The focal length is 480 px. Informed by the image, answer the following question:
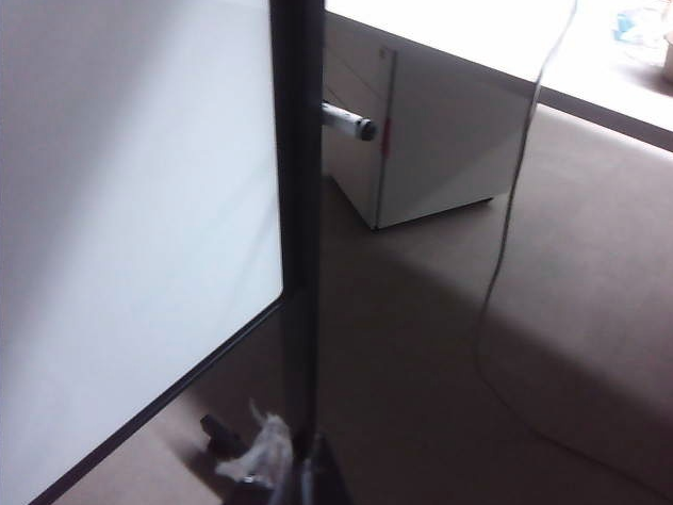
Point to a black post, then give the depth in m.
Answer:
(299, 210), 0.413 m

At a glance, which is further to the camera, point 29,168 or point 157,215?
point 157,215

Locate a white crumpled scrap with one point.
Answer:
(263, 450)

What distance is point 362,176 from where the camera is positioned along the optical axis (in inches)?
60.36

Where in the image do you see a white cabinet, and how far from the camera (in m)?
(443, 136), 1.390 m

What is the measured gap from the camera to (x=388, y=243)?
5.044 ft

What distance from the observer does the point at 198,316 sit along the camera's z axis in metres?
0.377

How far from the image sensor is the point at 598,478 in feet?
3.287

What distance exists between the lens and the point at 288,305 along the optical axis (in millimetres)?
491

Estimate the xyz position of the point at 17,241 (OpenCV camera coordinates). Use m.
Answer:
(-0.154, -0.005, 0.237)

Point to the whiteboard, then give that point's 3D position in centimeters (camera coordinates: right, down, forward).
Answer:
(125,210), at (-12.0, -2.4, 27.9)

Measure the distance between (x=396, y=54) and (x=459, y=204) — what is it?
0.598 m

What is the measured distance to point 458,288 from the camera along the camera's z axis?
4.580 feet

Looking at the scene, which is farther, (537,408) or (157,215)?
(537,408)

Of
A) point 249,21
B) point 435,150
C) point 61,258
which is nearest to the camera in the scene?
point 61,258

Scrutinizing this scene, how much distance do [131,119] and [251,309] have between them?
21.9 cm

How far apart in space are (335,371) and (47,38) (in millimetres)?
1064

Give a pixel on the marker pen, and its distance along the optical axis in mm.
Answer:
[346, 118], 356 mm

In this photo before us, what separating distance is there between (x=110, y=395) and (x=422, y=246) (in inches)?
49.87

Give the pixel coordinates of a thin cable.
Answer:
(503, 242)

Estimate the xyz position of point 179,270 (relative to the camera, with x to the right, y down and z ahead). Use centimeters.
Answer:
(-10.9, 1.2, 33.7)

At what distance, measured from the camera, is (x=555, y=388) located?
45.61 inches

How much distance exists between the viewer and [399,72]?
1.211 m
